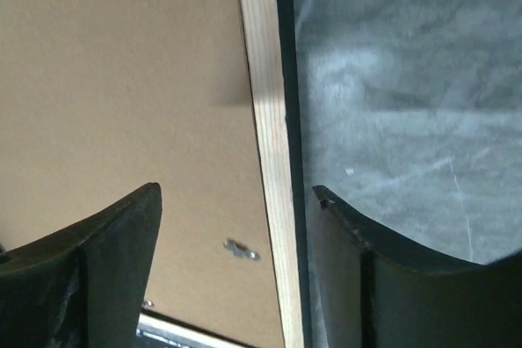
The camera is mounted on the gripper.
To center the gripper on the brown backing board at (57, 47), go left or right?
Left

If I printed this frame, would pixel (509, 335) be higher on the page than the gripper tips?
No

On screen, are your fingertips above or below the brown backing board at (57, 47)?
Below

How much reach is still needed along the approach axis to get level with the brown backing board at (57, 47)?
About 100 mm

